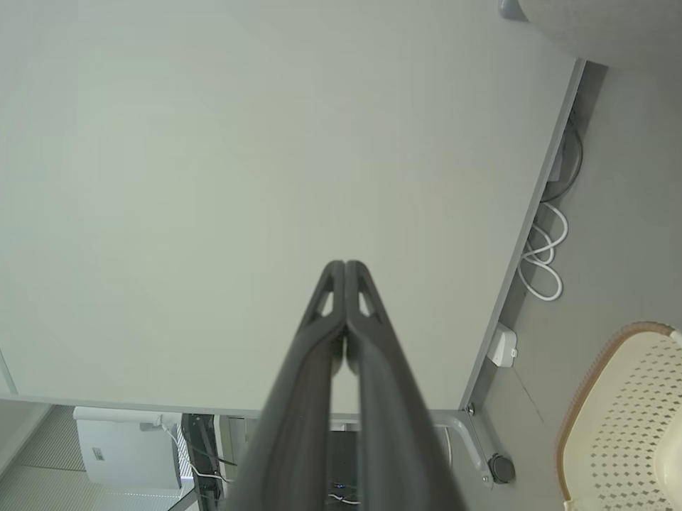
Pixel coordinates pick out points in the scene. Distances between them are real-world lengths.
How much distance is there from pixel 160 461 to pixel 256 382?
0.477m

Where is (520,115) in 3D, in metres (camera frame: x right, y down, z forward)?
(0.324, -0.254, 0.613)

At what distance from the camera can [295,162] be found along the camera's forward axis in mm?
635

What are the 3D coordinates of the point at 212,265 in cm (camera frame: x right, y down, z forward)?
(-26.7, 2.1, 72.2)

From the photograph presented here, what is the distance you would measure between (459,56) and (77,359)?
1.038 m

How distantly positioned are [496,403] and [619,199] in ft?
1.965

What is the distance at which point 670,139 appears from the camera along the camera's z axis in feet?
1.569

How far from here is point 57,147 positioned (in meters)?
0.603

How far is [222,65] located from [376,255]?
44.0 centimetres

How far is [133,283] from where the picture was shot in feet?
2.399

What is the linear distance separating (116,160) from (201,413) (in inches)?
26.07

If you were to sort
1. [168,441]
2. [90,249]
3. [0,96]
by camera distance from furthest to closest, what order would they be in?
[168,441], [90,249], [0,96]

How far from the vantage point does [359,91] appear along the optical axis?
1.920 feet

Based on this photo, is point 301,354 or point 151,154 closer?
point 301,354

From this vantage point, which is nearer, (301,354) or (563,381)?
(301,354)

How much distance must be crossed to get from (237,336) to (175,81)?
0.533 metres

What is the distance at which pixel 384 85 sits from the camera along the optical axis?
1.911 feet

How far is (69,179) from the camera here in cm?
62.8

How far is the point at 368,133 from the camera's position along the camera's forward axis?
2.022ft

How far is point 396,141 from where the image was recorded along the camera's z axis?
625 millimetres

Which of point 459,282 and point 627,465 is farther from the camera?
point 459,282

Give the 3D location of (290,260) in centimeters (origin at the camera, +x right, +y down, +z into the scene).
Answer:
(-10.6, 1.1, 72.4)

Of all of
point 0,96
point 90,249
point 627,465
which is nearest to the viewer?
point 627,465
